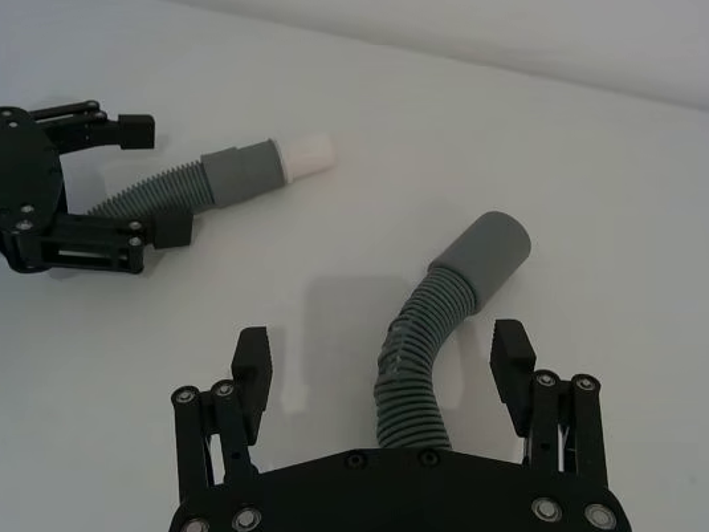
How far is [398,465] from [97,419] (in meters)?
0.158

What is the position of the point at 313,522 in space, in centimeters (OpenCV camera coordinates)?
(-0.8, 5.1, 10.2)

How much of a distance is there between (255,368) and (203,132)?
0.701 ft

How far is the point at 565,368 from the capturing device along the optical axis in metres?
0.237

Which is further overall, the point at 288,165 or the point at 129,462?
the point at 288,165

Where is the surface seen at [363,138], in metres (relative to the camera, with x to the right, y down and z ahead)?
(0.006, -0.079, 0.326)

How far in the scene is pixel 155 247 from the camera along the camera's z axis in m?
0.258

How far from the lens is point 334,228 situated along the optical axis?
0.278 metres

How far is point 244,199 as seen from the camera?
28.5 centimetres

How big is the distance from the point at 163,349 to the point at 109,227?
0.195 ft

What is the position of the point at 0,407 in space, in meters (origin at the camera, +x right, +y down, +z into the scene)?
(-0.151, 0.060, 0.220)

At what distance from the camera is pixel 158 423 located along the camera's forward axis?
21.5 cm

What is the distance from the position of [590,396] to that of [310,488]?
83mm

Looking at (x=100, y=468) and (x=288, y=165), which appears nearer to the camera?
(x=100, y=468)

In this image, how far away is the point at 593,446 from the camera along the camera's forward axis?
0.130 metres

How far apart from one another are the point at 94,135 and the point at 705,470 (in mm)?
319

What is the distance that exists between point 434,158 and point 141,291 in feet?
0.587

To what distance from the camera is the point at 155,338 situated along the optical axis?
0.239 meters

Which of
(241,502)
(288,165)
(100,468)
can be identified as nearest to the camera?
(241,502)

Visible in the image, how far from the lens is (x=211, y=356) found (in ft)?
0.767

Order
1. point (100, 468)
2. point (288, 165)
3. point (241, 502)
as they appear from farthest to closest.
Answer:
point (288, 165), point (100, 468), point (241, 502)

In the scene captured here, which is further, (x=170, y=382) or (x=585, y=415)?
(x=170, y=382)

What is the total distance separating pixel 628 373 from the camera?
232 mm
